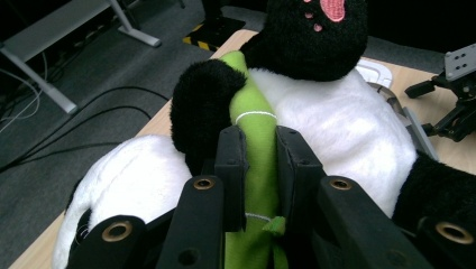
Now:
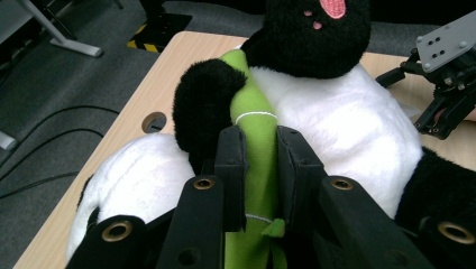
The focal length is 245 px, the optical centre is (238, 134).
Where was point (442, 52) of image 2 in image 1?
[465, 65]
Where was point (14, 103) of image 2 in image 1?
[80, 76]
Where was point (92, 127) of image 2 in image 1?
[141, 106]
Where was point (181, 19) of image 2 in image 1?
[235, 24]
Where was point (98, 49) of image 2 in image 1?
[157, 40]
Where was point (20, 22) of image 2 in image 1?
[100, 10]
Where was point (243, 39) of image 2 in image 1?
hidden
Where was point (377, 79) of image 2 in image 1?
[407, 89]
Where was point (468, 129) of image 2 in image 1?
out of view
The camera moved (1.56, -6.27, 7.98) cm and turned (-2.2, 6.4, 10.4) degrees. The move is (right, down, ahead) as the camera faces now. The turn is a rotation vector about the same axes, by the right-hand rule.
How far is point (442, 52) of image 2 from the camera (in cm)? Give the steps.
Match in image 1: (465, 65)
Lens distortion: small
With the camera's turn undone = (465, 65) rotated by (2.2, -6.4, -10.4) degrees = (406, 26)
Disparity in x = 406 − 442 = -36 px
Pixels from centre = 406 − 238 = 168 px
Depth = (focal length × move right − pixels from centre × move ahead) / disparity = (245 × 1.56 − 168 × 7.98) / (-36) = (382.2 − 1340.64) / (-36) = -958.44 / (-36) = 26.6 cm
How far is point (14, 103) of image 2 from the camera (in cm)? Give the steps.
Match in image 1: (80, 76)
Lens distortion: small
With the camera's turn undone = (80, 76) rotated by (2.2, -6.4, -10.4) degrees = (27, 96)
Disparity in x = 27 − 14 = 13 px
Pixels from centre = 27 − 238 = -211 px
Depth = (focal length × move right − pixels from centre × move ahead) / disparity = (245 × 1.56 − (-211) × 7.98) / 13 = (382.2 − (-1683.78)) / 13 = 2065.98 / 13 = 158.9 cm
